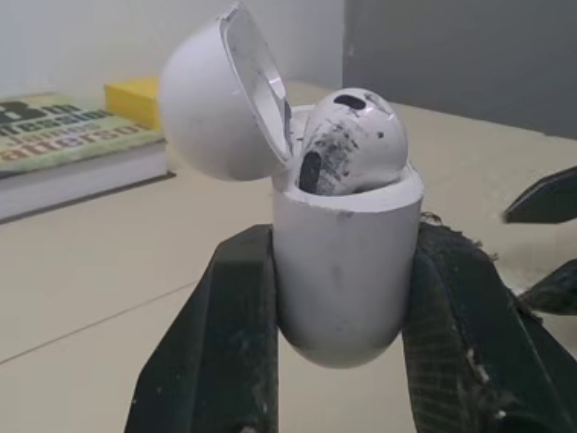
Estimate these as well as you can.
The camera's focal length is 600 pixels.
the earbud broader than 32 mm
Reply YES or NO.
NO
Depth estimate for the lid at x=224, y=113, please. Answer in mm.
71 mm
